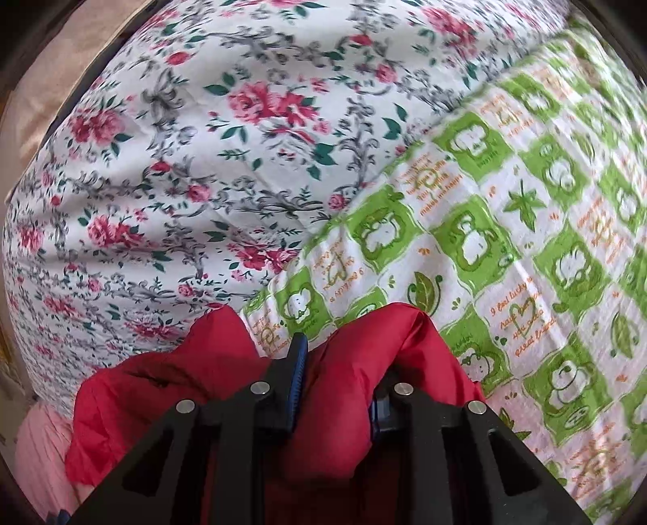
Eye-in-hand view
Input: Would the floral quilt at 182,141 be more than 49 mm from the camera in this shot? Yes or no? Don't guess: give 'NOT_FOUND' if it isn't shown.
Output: Yes
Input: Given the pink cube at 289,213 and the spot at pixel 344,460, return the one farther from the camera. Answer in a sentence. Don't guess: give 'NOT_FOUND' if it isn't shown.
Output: NOT_FOUND
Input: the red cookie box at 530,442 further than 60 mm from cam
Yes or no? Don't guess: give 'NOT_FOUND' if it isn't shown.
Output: NOT_FOUND
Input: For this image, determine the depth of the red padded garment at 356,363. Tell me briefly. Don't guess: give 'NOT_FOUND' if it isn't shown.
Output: Depth: 90 mm.
